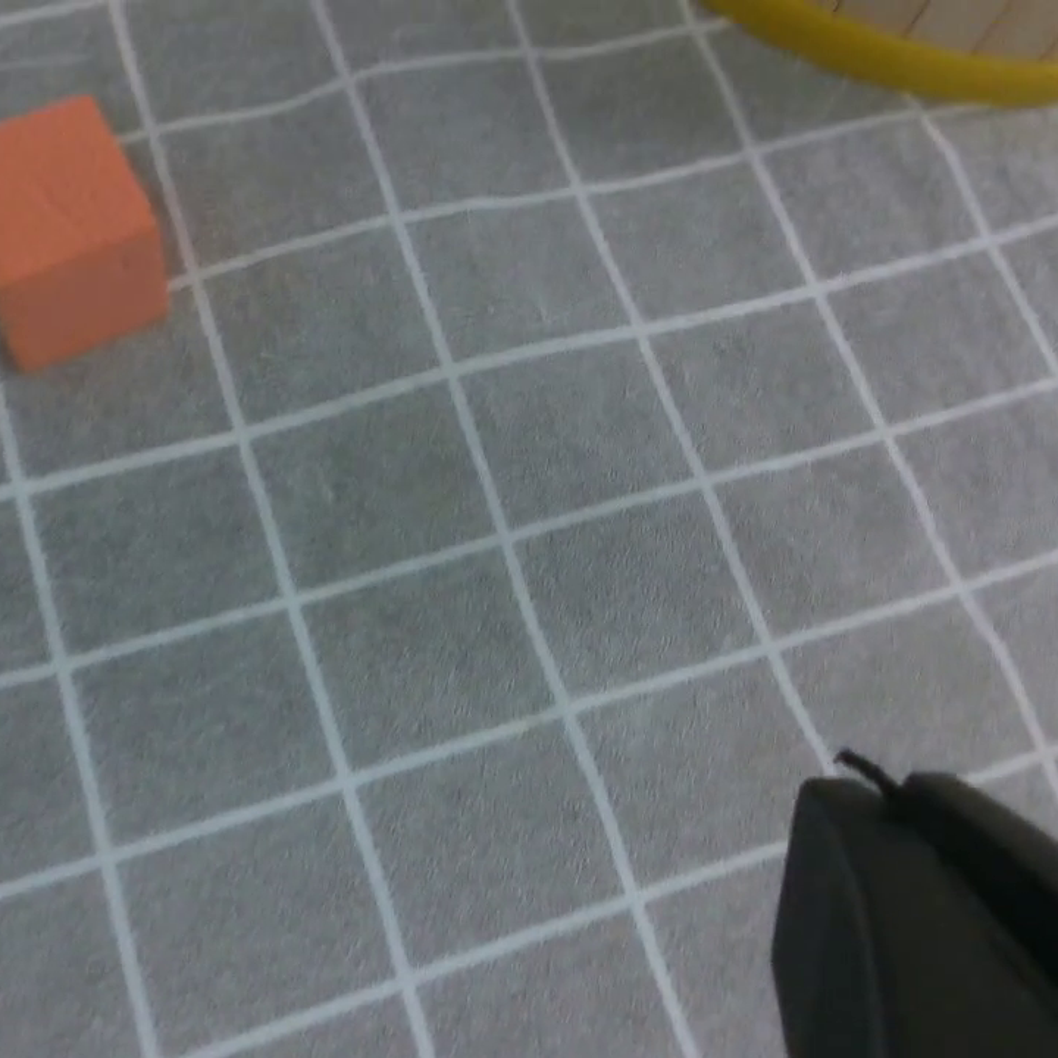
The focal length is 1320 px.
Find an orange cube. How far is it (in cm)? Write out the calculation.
Location: (49, 228)
Edge pixels: (16, 116), (101, 344)
Apparent span = sqrt((101 - 16)**2 + (344 - 116)**2) = 243 px
Physical span ~ 4.9 cm
Distance from the camera = focal length * physical span / apparent span = 1320 * 4.9 / 243 = 26.6 cm
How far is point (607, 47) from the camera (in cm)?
34.1
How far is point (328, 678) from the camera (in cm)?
27.4
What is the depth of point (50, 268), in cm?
26.1
